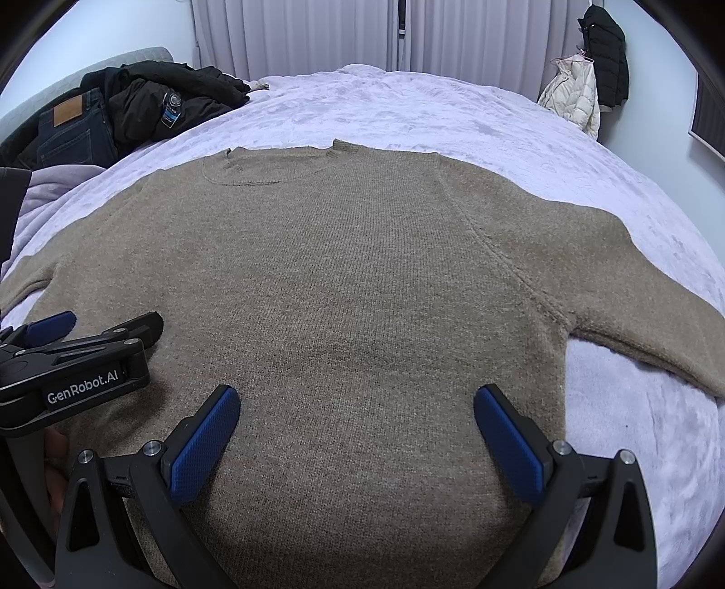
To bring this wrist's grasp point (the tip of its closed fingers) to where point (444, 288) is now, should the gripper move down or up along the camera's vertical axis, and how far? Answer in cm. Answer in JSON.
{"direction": "up", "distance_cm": 4.7}

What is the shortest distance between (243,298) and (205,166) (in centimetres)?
22.3

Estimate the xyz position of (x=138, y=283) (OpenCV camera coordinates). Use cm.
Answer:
(-15.0, -1.8, 15.0)

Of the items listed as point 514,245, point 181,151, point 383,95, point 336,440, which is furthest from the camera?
point 383,95

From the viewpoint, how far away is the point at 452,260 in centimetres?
14.1

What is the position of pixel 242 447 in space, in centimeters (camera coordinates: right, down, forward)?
(-4.2, 5.2, 8.9)

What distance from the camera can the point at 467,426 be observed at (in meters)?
0.091

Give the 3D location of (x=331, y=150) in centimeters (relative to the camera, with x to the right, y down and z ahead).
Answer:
(-2.5, -16.4, 25.3)

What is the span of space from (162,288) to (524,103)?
3.801 feet

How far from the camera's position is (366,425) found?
0.307 feet

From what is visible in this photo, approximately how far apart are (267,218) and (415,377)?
0.146m

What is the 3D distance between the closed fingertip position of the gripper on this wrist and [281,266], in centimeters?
7.5

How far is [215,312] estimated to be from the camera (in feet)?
0.433

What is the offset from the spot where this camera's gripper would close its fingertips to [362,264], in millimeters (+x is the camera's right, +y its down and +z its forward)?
(3, -59, 14)

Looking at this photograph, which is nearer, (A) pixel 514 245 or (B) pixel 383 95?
(A) pixel 514 245

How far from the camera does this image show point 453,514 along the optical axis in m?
0.071

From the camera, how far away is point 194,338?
0.123m

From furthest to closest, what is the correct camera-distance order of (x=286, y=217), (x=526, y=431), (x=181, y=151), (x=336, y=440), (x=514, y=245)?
1. (x=181, y=151)
2. (x=286, y=217)
3. (x=514, y=245)
4. (x=336, y=440)
5. (x=526, y=431)

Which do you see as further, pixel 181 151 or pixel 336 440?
pixel 181 151

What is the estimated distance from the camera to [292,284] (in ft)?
0.454

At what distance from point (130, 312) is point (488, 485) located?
209 mm

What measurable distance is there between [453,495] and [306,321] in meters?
0.093

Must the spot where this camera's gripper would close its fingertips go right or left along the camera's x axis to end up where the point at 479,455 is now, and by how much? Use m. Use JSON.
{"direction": "right", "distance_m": 0.044}

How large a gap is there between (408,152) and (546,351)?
8.67 inches

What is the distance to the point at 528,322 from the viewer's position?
112 millimetres

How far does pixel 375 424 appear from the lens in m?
0.094
